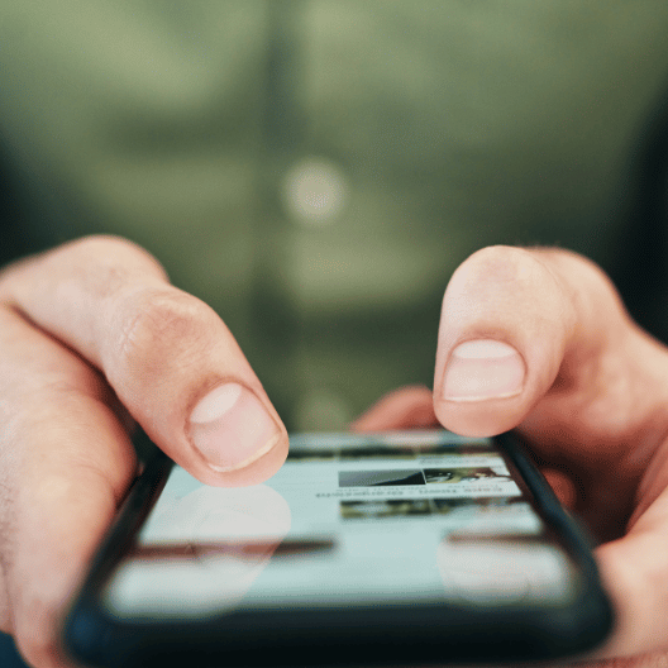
Operator: If I'm looking through this camera, how far away is the black phone case?
Robot: 0.104 m
Operator: If I'm looking through this camera, how far away is pixel (477, 300)?
Robot: 0.136 m
Operator: If I'm looking through this camera, how far away is pixel (475, 273)?
Robot: 0.138 m
